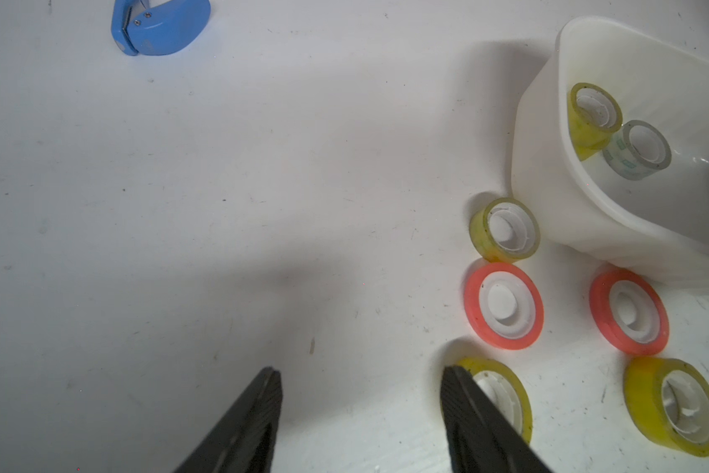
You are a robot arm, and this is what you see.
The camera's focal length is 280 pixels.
Looking through the back of a transparency of this image, is the yellow tape roll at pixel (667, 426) on the right or left of the blue cutter?
Answer: left
If the yellow tape roll slides right in the image, does the sideways gap between it and the blue cutter get smaller?
Answer: no
